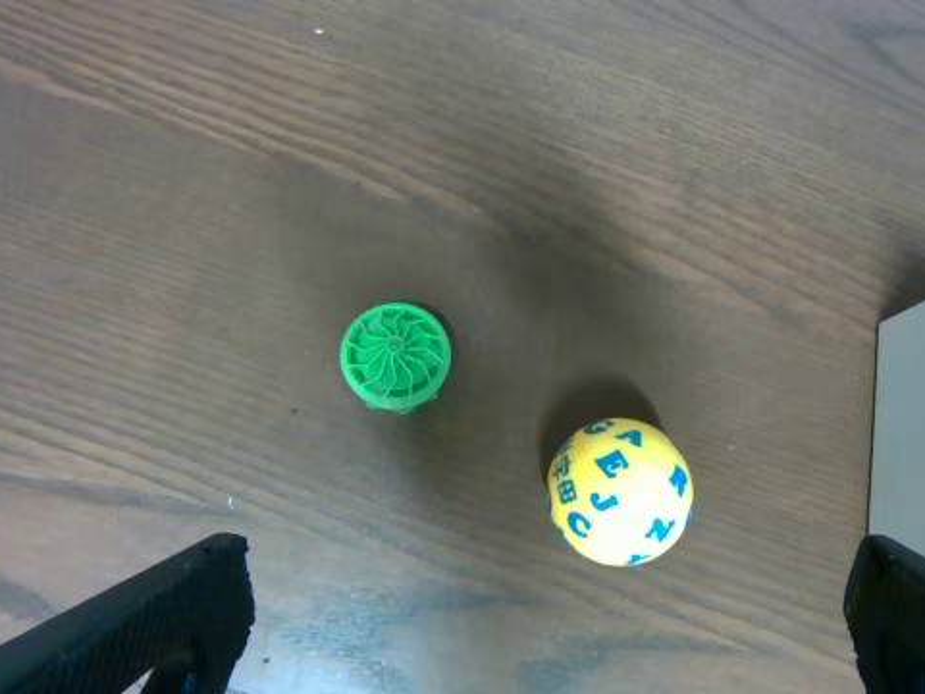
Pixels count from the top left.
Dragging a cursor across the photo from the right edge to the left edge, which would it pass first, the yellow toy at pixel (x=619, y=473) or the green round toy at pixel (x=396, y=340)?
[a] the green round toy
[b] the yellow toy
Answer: [b]
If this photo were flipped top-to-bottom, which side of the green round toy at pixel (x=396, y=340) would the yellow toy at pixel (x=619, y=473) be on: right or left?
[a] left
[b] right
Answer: [b]
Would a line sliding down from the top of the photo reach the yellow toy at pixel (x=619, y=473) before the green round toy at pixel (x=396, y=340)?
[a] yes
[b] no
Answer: [b]
